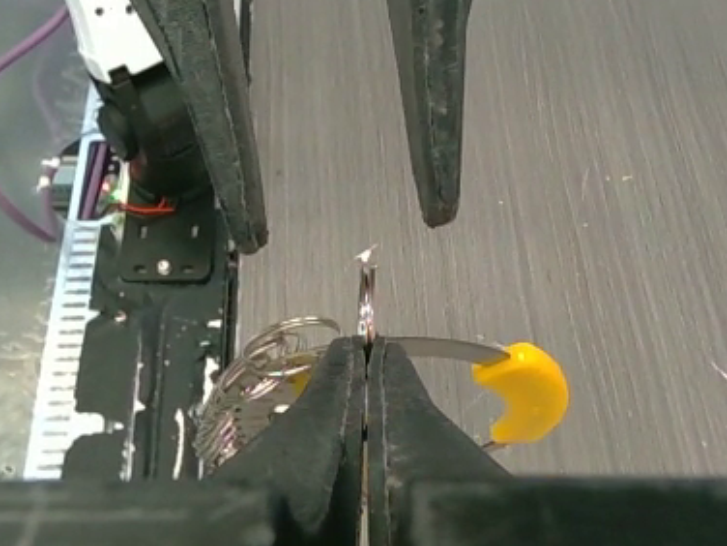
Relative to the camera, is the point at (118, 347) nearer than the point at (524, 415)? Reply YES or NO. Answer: NO
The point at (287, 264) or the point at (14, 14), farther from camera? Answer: The point at (14, 14), by depth.
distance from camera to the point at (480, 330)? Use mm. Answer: The camera is 582mm from the point at (480, 330).
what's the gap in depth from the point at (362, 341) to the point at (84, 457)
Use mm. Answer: Depth difference is 376mm.
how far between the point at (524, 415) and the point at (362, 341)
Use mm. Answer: My estimate is 72mm.
